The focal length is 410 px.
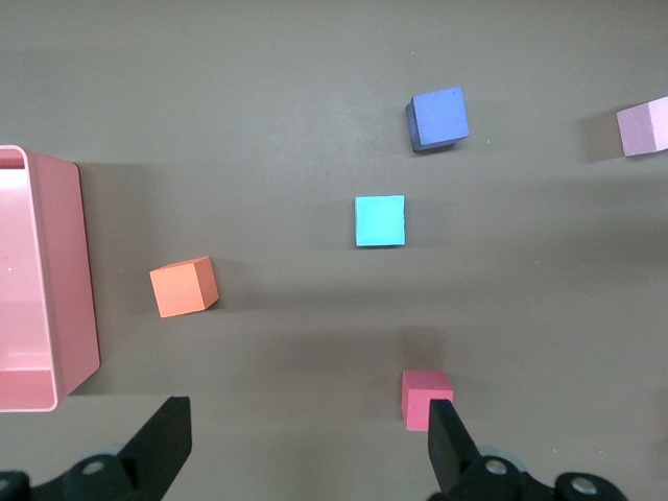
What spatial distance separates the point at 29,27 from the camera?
1.758 ft

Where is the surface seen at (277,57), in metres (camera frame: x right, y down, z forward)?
(-0.080, -0.261, 0.533)

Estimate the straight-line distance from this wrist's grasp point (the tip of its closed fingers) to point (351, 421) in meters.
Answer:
0.471

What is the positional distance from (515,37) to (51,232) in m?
0.637

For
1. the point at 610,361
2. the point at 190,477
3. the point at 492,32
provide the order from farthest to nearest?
the point at 190,477 > the point at 610,361 > the point at 492,32

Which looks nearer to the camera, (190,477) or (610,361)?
(610,361)

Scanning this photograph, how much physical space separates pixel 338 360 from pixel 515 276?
27.6 cm

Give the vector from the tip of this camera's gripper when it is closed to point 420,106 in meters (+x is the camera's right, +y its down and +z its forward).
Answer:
(0.108, -0.238, 0.314)

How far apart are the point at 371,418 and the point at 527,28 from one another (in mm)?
575

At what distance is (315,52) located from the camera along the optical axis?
0.531 meters

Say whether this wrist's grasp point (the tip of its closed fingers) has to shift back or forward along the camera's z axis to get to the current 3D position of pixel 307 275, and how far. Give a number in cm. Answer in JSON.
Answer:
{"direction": "forward", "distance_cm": 40.6}

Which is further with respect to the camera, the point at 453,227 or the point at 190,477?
the point at 190,477

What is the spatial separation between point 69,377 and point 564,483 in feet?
1.940

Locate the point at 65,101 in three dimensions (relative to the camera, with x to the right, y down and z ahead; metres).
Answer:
(-0.372, -0.209, 0.547)

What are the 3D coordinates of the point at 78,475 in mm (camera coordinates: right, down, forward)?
(-65, 56, 101)

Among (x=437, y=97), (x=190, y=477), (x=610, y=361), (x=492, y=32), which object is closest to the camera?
(x=437, y=97)

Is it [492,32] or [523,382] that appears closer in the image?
[492,32]

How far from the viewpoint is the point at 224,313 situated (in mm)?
581

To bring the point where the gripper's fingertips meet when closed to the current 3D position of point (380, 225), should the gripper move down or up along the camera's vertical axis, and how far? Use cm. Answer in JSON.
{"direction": "up", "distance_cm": 9.8}

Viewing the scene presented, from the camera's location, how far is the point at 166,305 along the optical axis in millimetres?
516

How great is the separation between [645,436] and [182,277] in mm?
695

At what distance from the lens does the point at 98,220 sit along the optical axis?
22.35 inches

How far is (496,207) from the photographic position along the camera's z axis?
55.1 centimetres

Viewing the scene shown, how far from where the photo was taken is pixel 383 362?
584 millimetres

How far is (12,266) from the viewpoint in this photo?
576 millimetres

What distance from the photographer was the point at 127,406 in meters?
0.604

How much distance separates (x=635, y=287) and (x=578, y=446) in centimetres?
24.7
